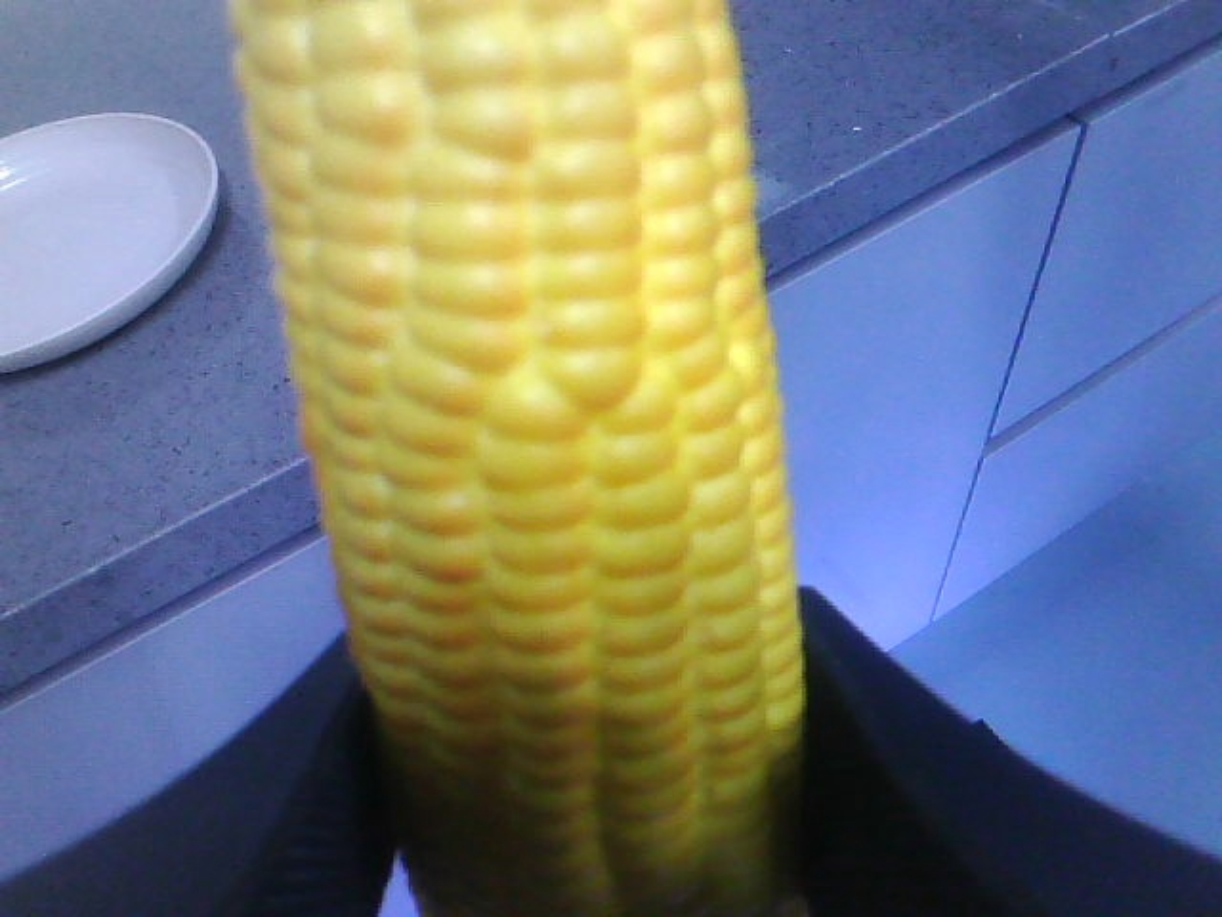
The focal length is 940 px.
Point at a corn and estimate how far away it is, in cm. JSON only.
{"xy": [510, 195], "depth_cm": 6.8}
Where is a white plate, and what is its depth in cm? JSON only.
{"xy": [107, 195], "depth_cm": 53.4}
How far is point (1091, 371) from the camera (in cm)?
82.4
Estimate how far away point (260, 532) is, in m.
0.415
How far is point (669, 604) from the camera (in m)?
0.080
